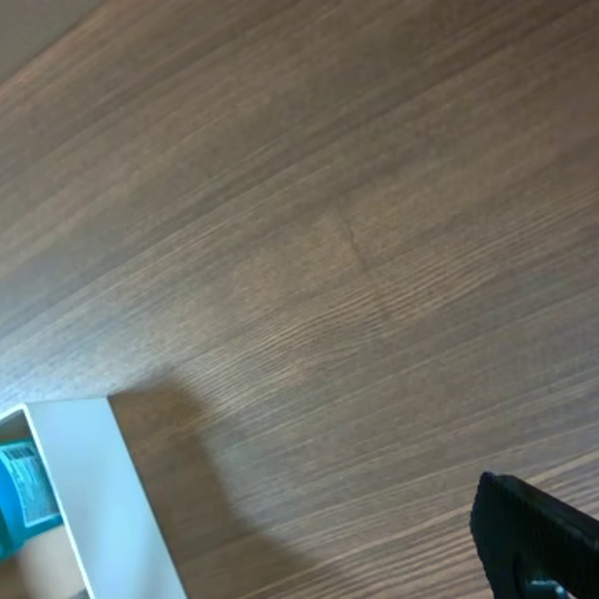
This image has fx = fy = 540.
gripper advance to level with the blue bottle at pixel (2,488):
18.9 cm.
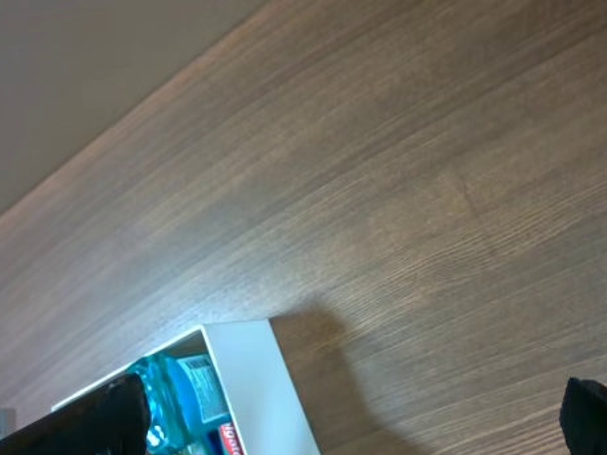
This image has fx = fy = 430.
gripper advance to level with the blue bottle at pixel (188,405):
18.2 cm.
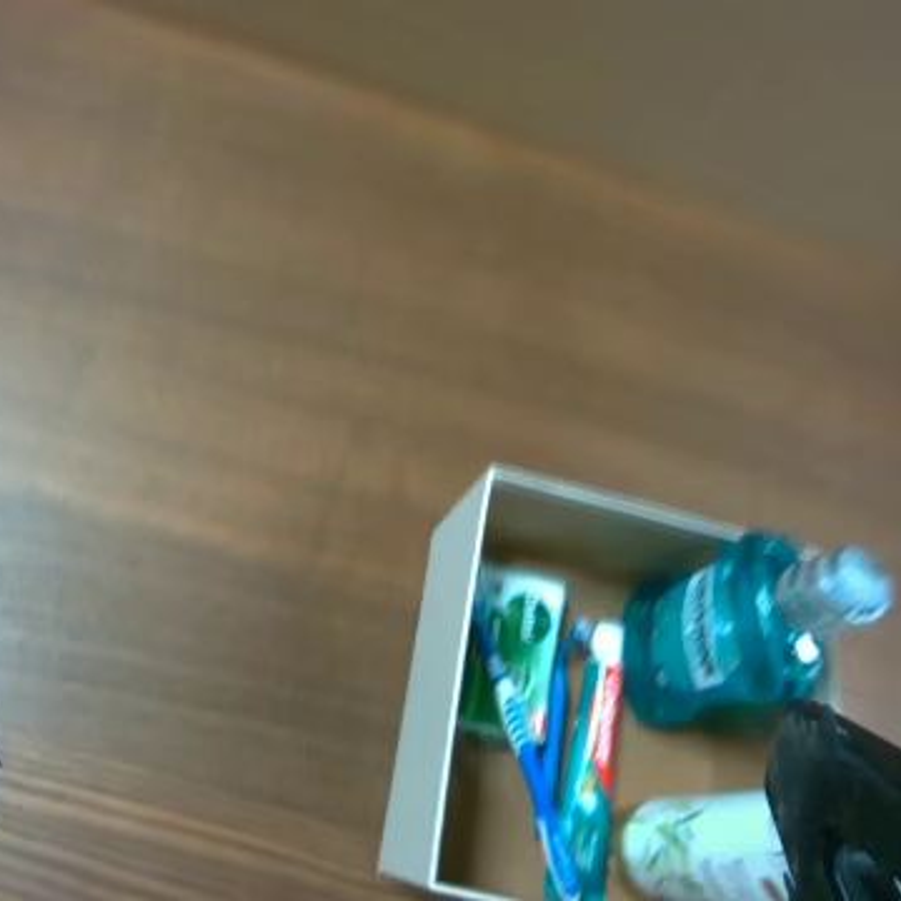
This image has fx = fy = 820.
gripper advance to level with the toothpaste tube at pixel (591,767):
24.4 cm.
